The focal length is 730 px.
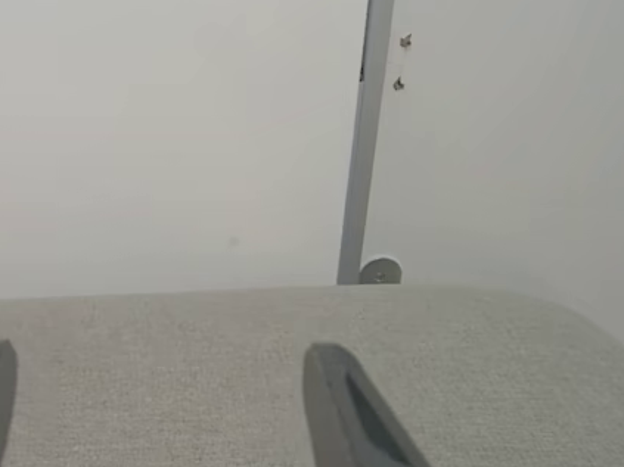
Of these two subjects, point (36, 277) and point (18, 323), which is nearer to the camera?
point (18, 323)

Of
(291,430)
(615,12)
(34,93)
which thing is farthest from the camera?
(615,12)

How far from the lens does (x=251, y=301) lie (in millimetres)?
489

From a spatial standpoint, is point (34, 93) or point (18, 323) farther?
point (34, 93)

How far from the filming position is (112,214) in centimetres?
62.3

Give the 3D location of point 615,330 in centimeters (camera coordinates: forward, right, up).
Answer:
(88.8, 32.4, -10.7)

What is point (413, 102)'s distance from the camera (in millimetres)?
711

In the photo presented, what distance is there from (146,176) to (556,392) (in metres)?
0.349

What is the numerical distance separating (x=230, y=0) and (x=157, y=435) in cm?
34.7

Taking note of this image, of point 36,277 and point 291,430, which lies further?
point 36,277

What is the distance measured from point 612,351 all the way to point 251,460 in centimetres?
25.1

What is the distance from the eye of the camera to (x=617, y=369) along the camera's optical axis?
0.472m

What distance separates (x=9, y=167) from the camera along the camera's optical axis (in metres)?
0.579

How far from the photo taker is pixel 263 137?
24.49 inches

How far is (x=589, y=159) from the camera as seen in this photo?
2.552 ft

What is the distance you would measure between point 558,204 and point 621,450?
42.8cm

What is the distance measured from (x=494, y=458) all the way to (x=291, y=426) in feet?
0.317

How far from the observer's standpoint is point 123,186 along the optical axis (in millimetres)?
613

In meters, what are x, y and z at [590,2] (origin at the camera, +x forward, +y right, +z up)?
(0.700, 0.236, 0.201)

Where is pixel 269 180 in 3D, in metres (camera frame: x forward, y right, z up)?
(0.642, -0.038, 0.045)

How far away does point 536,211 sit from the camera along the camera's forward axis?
0.795m

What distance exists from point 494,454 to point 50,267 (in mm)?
414

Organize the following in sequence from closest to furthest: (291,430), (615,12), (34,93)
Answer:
1. (291,430)
2. (34,93)
3. (615,12)
